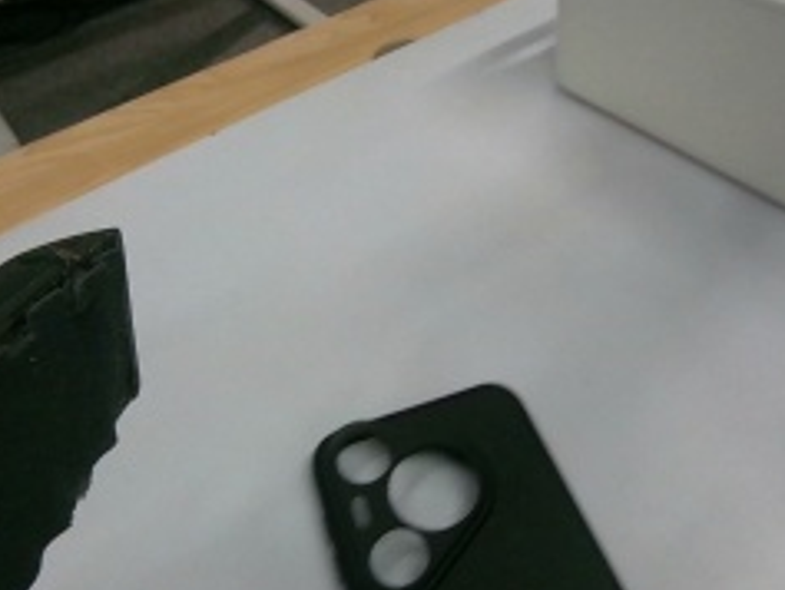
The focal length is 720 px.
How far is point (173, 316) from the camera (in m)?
0.297
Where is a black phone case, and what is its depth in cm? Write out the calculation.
Pixel: (518, 575)
Endpoints: (343, 574), (575, 504)
Size in pixels = sqrt((575 - 343)^2 + (574 - 504)^2) = 242 px
Real size: about 7.4 cm
Distance from the camera = focal length * real size / size in pixels = 720 * 7.4 / 242 = 22.0 cm
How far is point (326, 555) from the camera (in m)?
0.225
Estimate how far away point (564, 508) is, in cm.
22.3
